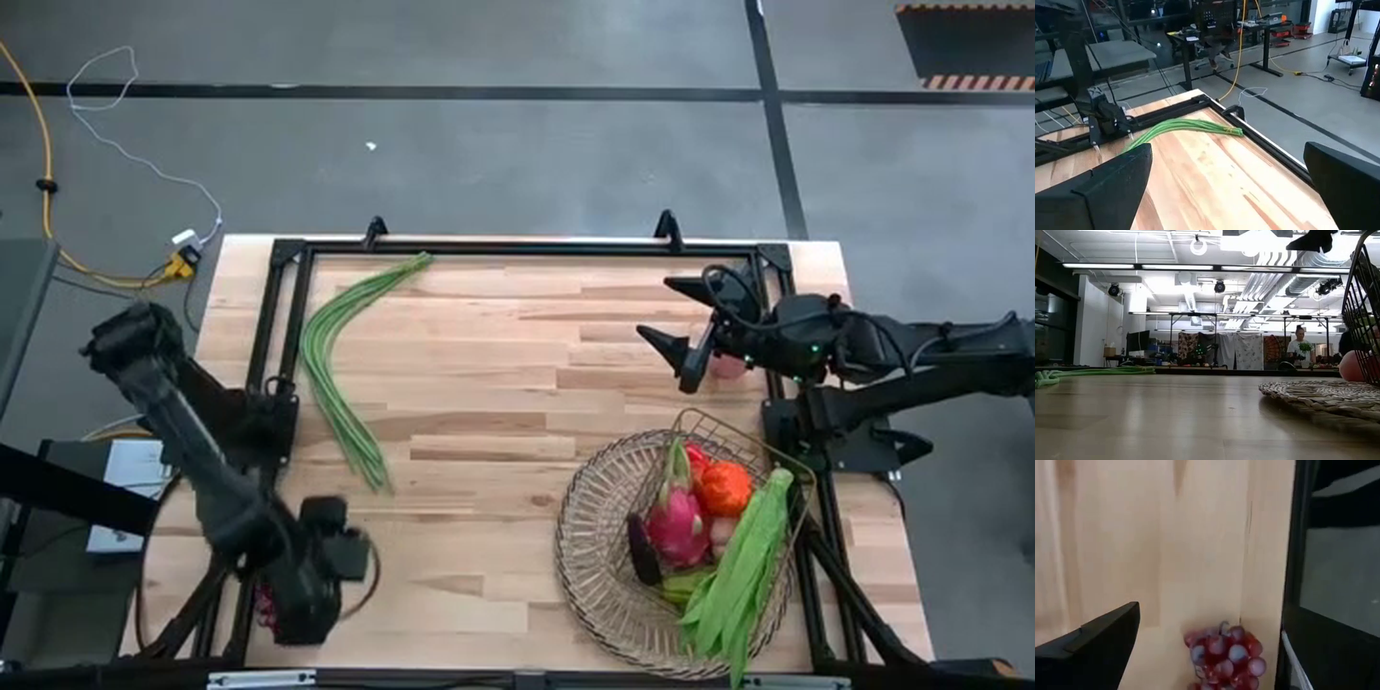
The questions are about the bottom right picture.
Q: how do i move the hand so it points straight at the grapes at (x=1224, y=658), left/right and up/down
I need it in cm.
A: right: 2 cm / down: 9 cm
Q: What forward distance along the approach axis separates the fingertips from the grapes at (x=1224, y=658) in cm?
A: roughly 6 cm
